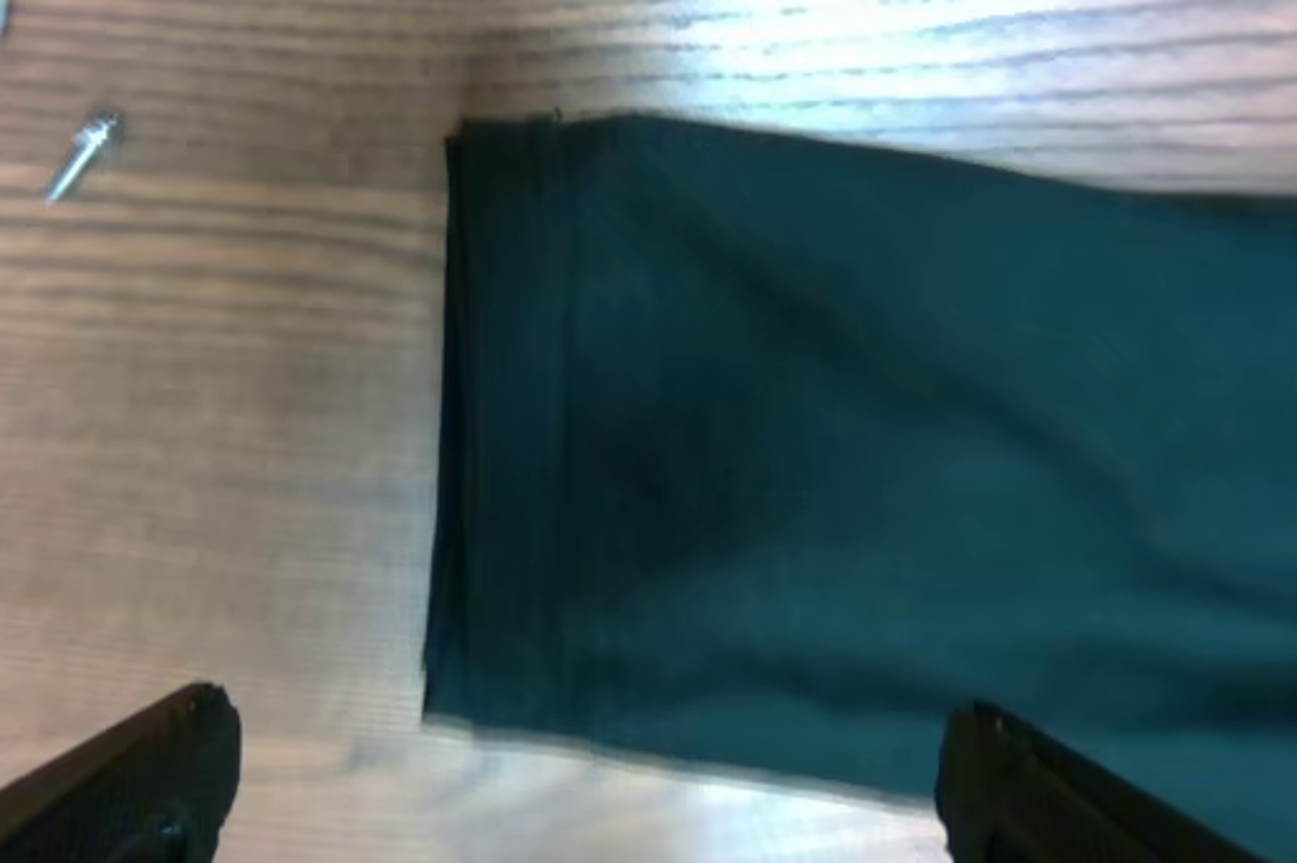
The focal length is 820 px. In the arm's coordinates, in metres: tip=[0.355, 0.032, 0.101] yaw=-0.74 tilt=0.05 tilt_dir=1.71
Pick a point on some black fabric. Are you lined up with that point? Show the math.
Black fabric: pixel (919, 442)
Where the gripper would land: (606, 405)
Offset right in the picture ≈ 0.070 m
Offset up in the picture ≈ -0.005 m
Picture right, in the arm's axes = (cos(yaw), sin(yaw)) = (cos(-0.74), sin(-0.74)) = (0.738, -0.674)
Picture up, in the arm's axes = (-sin(yaw), cos(yaw)) = (0.674, 0.738)
Move = offset right · picture right + offset up · picture up = 0.070 · (0.738, -0.674) + (-0.005) · (0.674, 0.738) = (0.048, -0.051) m
Goal = tip + move = (0.355, 0.032) + (0.048, -0.051) = (0.403, -0.019) m
Distance to move = √(0.048² + (-0.051)²) = 0.070 m
Lined up (within 0.02 m)? 0.070 ≥ 0.02, so no
